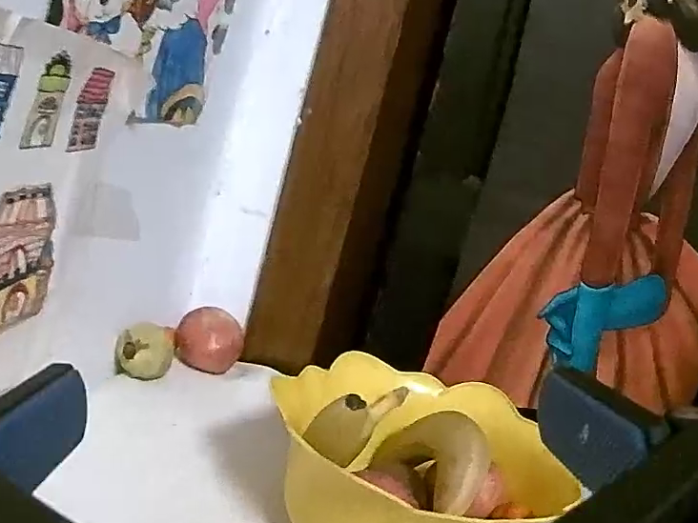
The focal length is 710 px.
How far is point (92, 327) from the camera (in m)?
0.567
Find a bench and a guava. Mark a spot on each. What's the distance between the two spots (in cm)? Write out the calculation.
Bench: pixel (163, 452), depth ≈ 50.9 cm
Guava: pixel (142, 352), depth ≈ 60.6 cm
Offset in the image plane ≈ 6.9 cm
Depth offset = 60.6 − 50.9 = 9.7 cm
Distance = √(offset in the image plane² + depth offset²) = √(6.9² + 9.7²) = 11.9 cm
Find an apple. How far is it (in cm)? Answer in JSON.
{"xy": [212, 338], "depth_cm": 66.5}
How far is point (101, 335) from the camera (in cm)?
58.4
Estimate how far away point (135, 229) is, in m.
0.596
